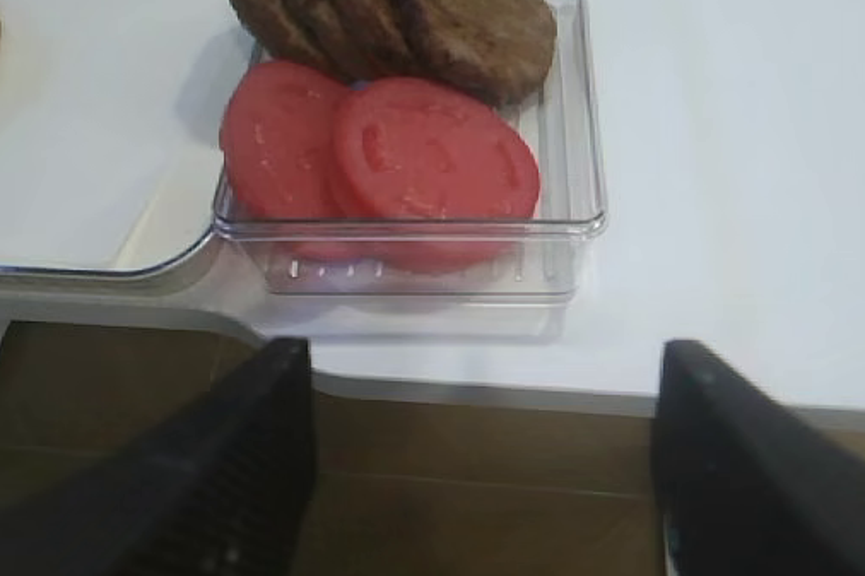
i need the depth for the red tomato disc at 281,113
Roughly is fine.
31 centimeters
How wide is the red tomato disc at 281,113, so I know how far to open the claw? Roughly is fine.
4 centimeters
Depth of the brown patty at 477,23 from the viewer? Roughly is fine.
36 centimeters
